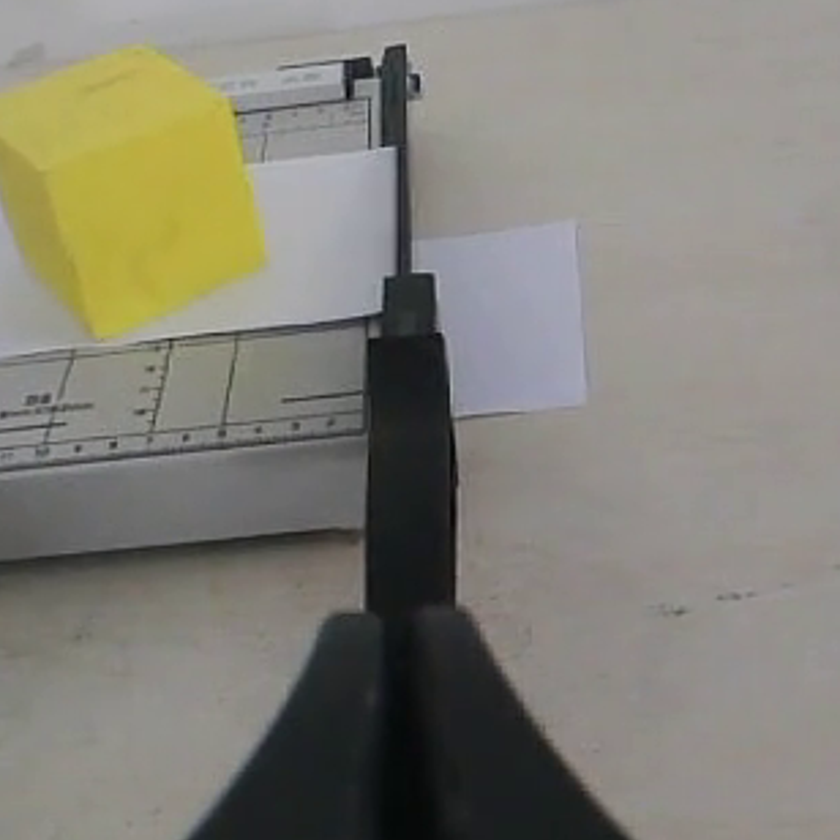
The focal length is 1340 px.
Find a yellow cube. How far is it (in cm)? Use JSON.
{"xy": [113, 156], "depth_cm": 38.4}
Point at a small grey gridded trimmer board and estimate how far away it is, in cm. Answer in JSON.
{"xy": [216, 437], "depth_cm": 36.8}
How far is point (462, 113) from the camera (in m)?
0.583
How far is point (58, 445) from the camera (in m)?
0.373
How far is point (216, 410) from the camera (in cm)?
37.7
